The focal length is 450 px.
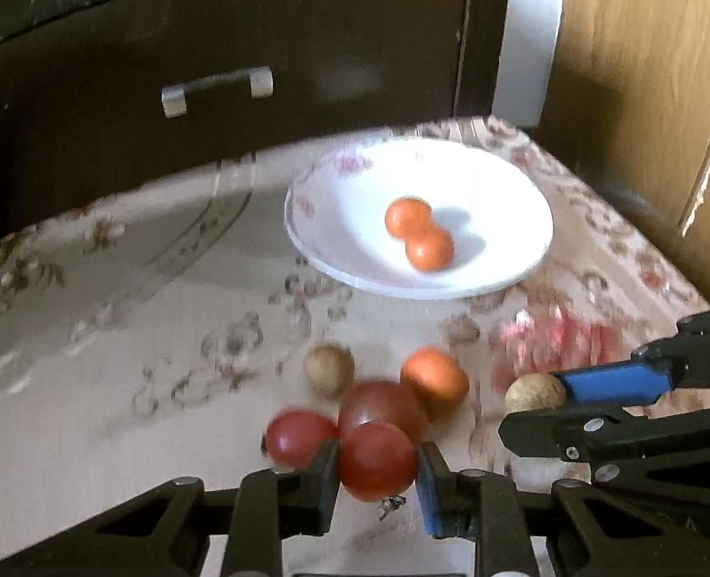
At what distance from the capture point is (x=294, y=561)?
0.169 m

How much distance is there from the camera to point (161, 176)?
0.366m

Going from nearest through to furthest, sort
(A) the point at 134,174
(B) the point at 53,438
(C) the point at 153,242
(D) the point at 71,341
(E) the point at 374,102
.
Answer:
(B) the point at 53,438 < (D) the point at 71,341 < (C) the point at 153,242 < (A) the point at 134,174 < (E) the point at 374,102

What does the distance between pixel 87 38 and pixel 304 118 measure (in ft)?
0.683

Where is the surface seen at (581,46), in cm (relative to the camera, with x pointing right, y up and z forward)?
(45.7, 52.5, 74.8)

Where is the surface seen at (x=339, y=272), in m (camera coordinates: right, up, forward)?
(-0.009, 0.009, 0.254)

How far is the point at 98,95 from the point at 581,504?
1.311 ft

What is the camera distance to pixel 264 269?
0.304m

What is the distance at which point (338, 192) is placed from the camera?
341 millimetres

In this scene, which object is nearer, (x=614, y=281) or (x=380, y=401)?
(x=380, y=401)

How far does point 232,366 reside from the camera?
0.808 feet

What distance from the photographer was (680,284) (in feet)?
0.931

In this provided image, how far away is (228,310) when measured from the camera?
0.277 meters

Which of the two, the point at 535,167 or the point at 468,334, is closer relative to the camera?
the point at 468,334

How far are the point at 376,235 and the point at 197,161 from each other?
0.182 metres

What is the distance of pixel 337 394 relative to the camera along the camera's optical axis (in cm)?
23.3

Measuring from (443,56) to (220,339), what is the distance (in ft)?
1.076
